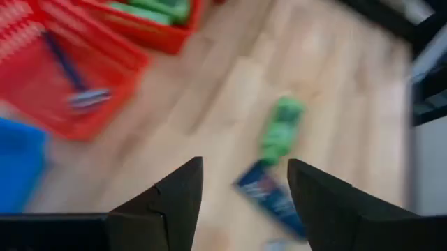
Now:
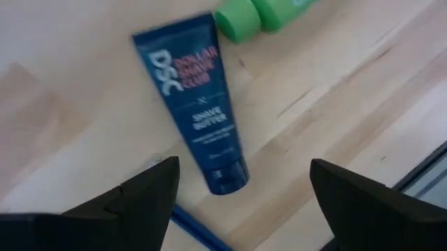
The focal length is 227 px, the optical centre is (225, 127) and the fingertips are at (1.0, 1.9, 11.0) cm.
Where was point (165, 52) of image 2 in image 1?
[254, 182]
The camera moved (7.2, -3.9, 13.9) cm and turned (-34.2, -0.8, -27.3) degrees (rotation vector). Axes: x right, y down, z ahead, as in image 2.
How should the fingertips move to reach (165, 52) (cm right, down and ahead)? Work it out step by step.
Same point in image 1: (254, 182)
Lens distortion: small
Without the rotation = (254, 182) rotated by (34.2, 0.8, 27.3) degrees = (262, 56)
Shift in x = 262 - 165 = 97 px
Pixels from centre = 262 - 225 = 37 px
Depth = (focal length * move right - pixels from centre * move ahead) / shift = (227 * 7.2 - 37 * 13.9) / 97 = (1634.4 - 514.3) / 97 = 1120.1 / 97 = 11.5 cm
Right of the camera = (x - centre x) * depth / focal length = (165 - 225) * 11.5 / 227 = -3.0 cm
Down from the camera = (y - centre y) * depth / focal length = (52 - 127) * 11.5 / 227 = -3.8 cm
Offset = (right, down, depth) - fingertips = (-3.0, -3.8, 11.5) - (1.0, 1.9, 11.0) = (-4.0, -5.7, 0.5) cm
Would closing now pinch that exact spot? no
